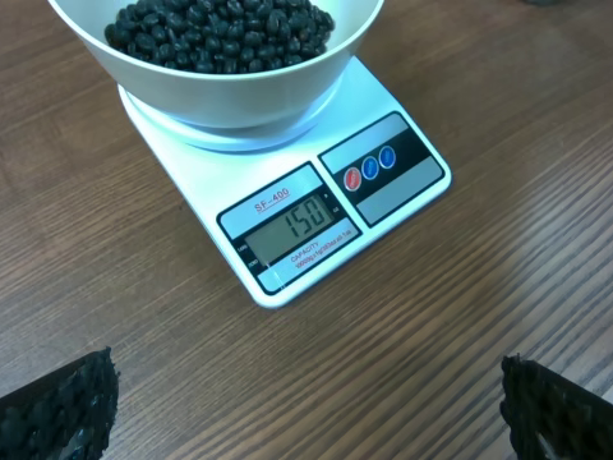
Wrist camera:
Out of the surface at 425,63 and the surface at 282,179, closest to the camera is the surface at 282,179.
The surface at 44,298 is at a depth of twenty-three centimetres.
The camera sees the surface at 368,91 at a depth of twenty-eight centimetres.
